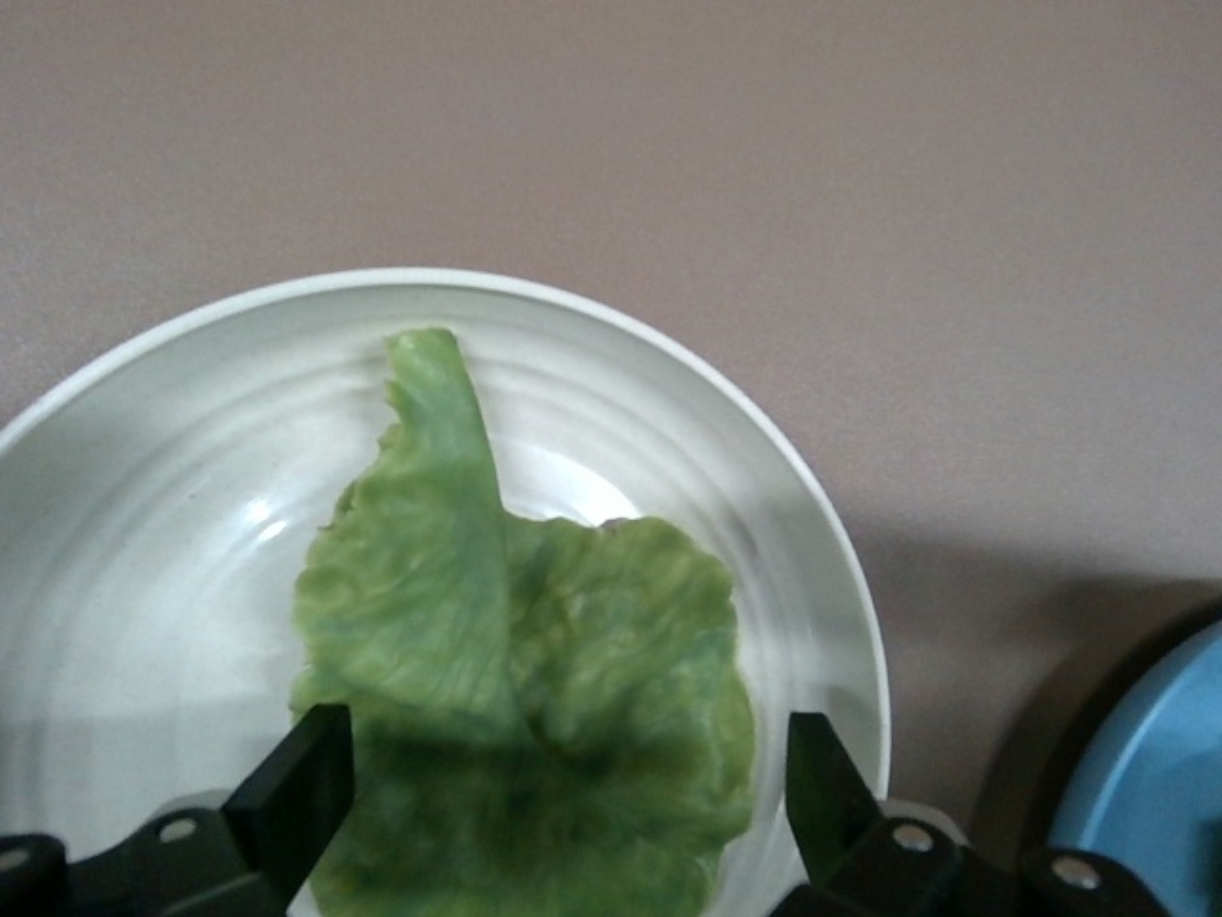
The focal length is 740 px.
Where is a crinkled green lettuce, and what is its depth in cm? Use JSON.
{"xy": [537, 677], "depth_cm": 15.9}
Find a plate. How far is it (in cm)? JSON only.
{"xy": [172, 482], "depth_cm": 14.7}
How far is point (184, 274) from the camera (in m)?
0.156
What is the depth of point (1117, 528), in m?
0.216
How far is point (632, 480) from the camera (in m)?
0.170
